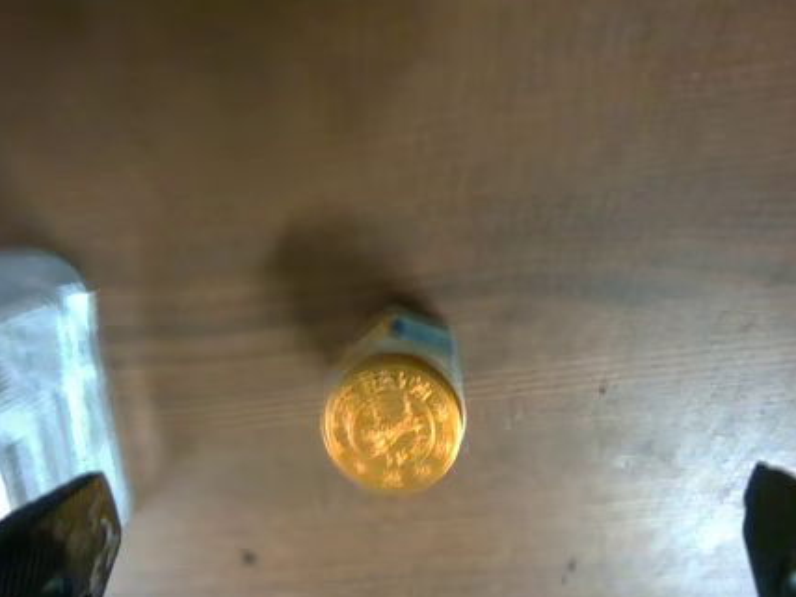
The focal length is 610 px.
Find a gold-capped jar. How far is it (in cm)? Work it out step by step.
Pixel: (395, 415)
Edges: (328, 400), (462, 400)
Apparent size = 462 - 328 = 134 px
Real size ≈ 3.7 cm
Depth = focal length × real size / apparent size = 610 × 3.7 / 134 = 16.8 cm
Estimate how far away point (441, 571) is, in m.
0.24
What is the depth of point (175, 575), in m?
0.25
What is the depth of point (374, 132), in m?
0.20
